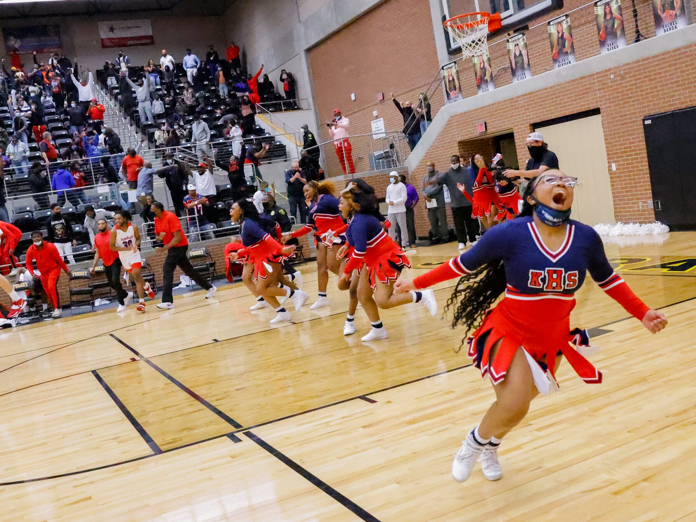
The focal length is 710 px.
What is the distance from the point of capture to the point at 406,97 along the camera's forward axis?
21170 millimetres

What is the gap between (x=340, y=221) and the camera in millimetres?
8513

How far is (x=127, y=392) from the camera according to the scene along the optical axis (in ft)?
22.1

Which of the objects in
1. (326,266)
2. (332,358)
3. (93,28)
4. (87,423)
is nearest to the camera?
(87,423)

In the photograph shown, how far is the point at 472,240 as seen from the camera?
16029 mm

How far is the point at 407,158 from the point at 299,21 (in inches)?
367

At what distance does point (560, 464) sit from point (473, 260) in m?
1.16

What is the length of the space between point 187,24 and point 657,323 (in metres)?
31.4

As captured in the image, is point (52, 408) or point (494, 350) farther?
point (52, 408)

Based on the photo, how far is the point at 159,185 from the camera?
17.8 meters

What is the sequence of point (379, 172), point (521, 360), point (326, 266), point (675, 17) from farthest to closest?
point (379, 172)
point (675, 17)
point (326, 266)
point (521, 360)

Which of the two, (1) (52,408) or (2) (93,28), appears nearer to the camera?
(1) (52,408)

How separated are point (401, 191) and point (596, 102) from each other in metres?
4.69

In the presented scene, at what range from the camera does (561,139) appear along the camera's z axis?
15.3m

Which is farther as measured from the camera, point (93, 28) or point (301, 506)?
point (93, 28)

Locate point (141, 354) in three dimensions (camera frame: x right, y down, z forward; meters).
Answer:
(-2.55, 1.15, 8.69)

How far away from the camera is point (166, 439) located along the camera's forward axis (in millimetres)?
5010

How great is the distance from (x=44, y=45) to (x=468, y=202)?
21.9 m

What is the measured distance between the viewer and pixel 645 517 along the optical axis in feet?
9.72

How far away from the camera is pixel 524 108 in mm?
15535

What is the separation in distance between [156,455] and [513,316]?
2.65 meters

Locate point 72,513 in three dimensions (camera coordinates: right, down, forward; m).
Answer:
(-1.52, 1.39, 3.88)

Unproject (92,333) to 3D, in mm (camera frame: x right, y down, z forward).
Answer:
(-4113, 1171, 11307)
